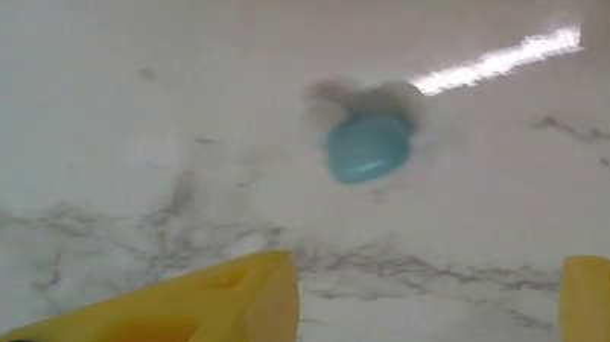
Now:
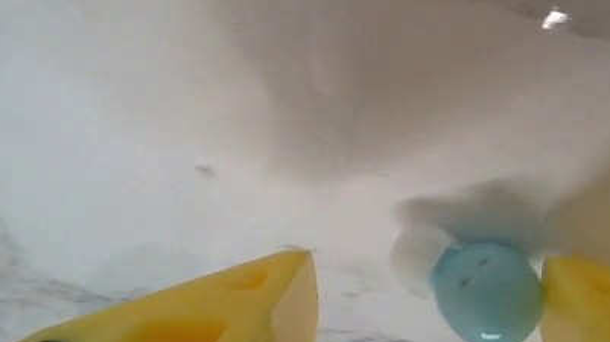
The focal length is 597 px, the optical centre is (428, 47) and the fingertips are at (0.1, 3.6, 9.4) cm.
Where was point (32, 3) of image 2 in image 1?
out of view
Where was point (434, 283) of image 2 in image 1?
[329, 142]
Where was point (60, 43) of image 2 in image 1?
out of view
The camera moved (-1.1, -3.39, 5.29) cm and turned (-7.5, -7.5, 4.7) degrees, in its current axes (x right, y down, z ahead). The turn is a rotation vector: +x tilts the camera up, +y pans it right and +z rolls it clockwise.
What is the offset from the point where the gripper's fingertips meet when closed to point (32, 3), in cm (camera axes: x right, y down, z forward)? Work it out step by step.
In image 1: out of view, so can't triangulate
Depth ≈ 10.3 cm
Right of the camera = (x − centre x) × depth ÷ focal length = (32 − 428) × 10.3 ÷ 597 = -6.8 cm
Down from the camera = (y − centre y) × depth ÷ focal length = (3 − 47) × 10.3 ÷ 597 = -0.8 cm
From the fingertips = (right, down, depth) − fingertips = (-6.8, -0.8, 10.3) − (0.1, 3.6, 9.4) = (-6.9, -4.4, 0.9) cm
Between the fingers? no
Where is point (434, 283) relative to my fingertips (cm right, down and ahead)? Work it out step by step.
In image 1: (329, 142)
Lens distortion: small
Corrected for the turn = (329, 142) rotated by (7.5, 7.5, -4.7) degrees = (414, 67)
Shift in y = 67 − 283 = -216 px
Pixels from centre = 67 − 47 = 20 px
Depth = (focal length × move down − pixels from centre × move ahead) ÷ shift = (597 × (-3.39) − 20 × 5.29) ÷ (-216) = (-2023.83 − 105.8) ÷ (-216) = -2129.63 ÷ (-216) = 9.9 cm
Right of the camera = (x − centre x) × depth ÷ focal length = (434 − 428) × 9.9 ÷ 597 = 0.1 cm
Down from the camera = (y − centre y) × depth ÷ focal length = (283 − 47) × 9.9 ÷ 597 = 3.9 cm
From the fingertips = (right, down, depth) − fingertips = (0.1, 3.9, 9.9) − (0.1, 3.6, 9.4) = (0.0, 0.3, 0.5) cm
Between the fingers? yes
